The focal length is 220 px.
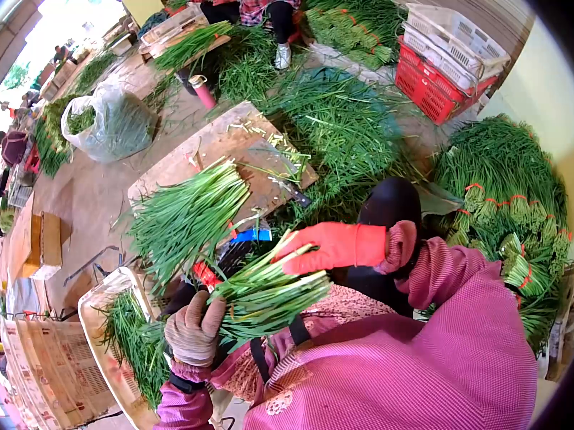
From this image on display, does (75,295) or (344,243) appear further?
(75,295)

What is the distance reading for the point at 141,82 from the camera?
4.894ft

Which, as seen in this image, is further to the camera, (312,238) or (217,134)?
(217,134)

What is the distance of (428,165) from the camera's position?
3.085 feet

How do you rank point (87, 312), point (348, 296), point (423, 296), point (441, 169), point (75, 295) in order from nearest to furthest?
point (423, 296) → point (348, 296) → point (87, 312) → point (441, 169) → point (75, 295)

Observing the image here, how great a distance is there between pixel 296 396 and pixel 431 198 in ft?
3.012

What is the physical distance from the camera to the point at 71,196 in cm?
123.4

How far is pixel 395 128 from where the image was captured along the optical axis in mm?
1003

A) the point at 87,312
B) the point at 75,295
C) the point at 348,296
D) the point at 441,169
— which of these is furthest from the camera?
the point at 75,295

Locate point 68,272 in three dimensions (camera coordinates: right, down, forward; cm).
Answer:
(-170.3, 46.0, 102.3)

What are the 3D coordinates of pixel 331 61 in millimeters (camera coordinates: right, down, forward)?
(320, -1018, 1188)

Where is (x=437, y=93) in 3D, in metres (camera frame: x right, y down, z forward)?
(0.794, -0.623, 0.807)

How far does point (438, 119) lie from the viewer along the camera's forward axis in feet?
3.051

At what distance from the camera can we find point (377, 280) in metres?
0.414

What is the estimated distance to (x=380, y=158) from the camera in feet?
2.858

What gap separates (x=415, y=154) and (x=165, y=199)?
3.749 ft

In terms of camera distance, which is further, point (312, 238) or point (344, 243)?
point (312, 238)

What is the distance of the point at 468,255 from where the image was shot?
23.5cm

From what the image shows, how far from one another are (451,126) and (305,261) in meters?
1.336

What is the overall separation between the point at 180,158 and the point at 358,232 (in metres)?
0.692

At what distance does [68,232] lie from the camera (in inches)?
44.60

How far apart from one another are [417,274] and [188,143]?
80.3 centimetres

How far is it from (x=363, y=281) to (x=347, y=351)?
0.710ft
